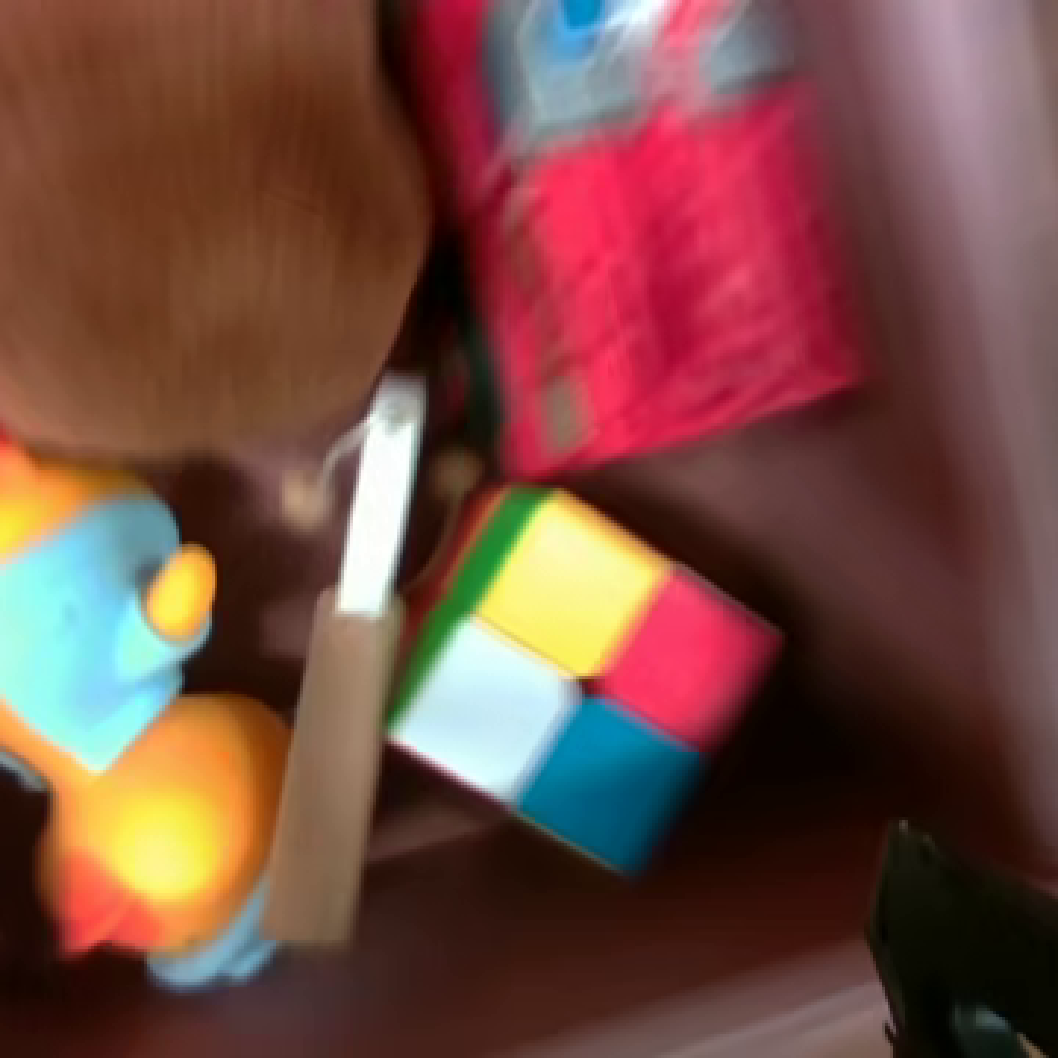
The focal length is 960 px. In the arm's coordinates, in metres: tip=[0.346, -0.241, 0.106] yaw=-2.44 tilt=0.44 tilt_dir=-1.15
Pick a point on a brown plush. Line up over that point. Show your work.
Brown plush: pixel (63, 207)
Going straight down, the gripper lands at: (360, 722)
Error right in the image ≈ -0.039 m
Error up in the image ≈ 0.073 m
Image right, in the arm's axes = (cos(yaw), sin(yaw)) = (cos(-2.44), sin(-2.44)) = (-0.764, -0.645)
Image up, in the arm's axes = (-sin(yaw), cos(yaw)) = (0.645, -0.764)
Move = error right × image right + error up × image up = -0.039 × (-0.764, -0.645) + 0.073 × (0.645, -0.764) = (0.077, -0.031) m
Goal = tip + move = (0.346, -0.241) + (0.077, -0.031) = (0.423, -0.272) m
Length of the move = √(0.077² + (-0.031)²) = 0.083 m
Lined up to begin with (within 0.02 m)? 0.083 ≥ 0.02, so no
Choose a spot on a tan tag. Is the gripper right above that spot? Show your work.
Tan tag: pixel (339, 736)
Going straight down, the gripper lands at: (360, 722)
Error right in the image ≈ -0.003 m
Error up in the image ≈ -0.002 m
Image right, in the arm's axes = (cos(yaw), sin(yaw)) = (cos(-2.44), sin(-2.44)) = (-0.764, -0.645)
Image up, in the arm's axes = (-sin(yaw), cos(yaw)) = (0.645, -0.764)
Move = error right × image right + error up × image up = -0.003 × (-0.764, -0.645) + (-0.002) × (0.645, -0.764) = (0.001, 0.003) m
Goal = tip + move = (0.346, -0.241) + (0.001, 0.003) = (0.347, -0.238) m
Length of the move = √(0.001² + 0.003²) = 0.003 m
Lined up (within 0.02 m)? 0.003 < 0.02, so yes
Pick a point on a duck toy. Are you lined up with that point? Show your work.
Duck toy: pixel (51, 662)
Going straight down, the gripper lands at: (360, 722)
Error right in the image ≈ -0.048 m
Error up in the image ≈ 0.011 m
Image right, in the arm's axes = (cos(yaw), sin(yaw)) = (cos(-2.44), sin(-2.44)) = (-0.764, -0.645)
Image up, in the arm's axes = (-sin(yaw), cos(yaw)) = (0.645, -0.764)
Move = error right × image right + error up × image up = -0.048 × (-0.764, -0.645) + 0.011 × (0.645, -0.764) = (0.044, 0.023) m
Goal = tip + move = (0.346, -0.241) + (0.044, 0.023) = (0.390, -0.218) m
Length of the move = √(0.044² + 0.023²) = 0.050 m
Lined up (within 0.02 m)? 0.050 ≥ 0.02, so no
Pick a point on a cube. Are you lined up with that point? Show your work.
Cube: pixel (580, 674)
Going straight down, the gripper lands at: (360, 722)
Error right in the image ≈ 0.037 m
Error up in the image ≈ 0.008 m
Image right, in the arm's axes = (cos(yaw), sin(yaw)) = (cos(-2.44), sin(-2.44)) = (-0.764, -0.645)
Image up, in the arm's axes = (-sin(yaw), cos(yaw)) = (0.645, -0.764)
Move = error right × image right + error up × image up = 0.037 × (-0.764, -0.645) + 0.008 × (0.645, -0.764) = (-0.023, -0.030) m
Goal = tip + move = (0.346, -0.241) + (-0.023, -0.030) = (0.323, -0.271) m
Length of the move = √((-0.023)² + (-0.030)²) = 0.038 m
Lined up (within 0.02 m)? 0.038 ≥ 0.02, so no
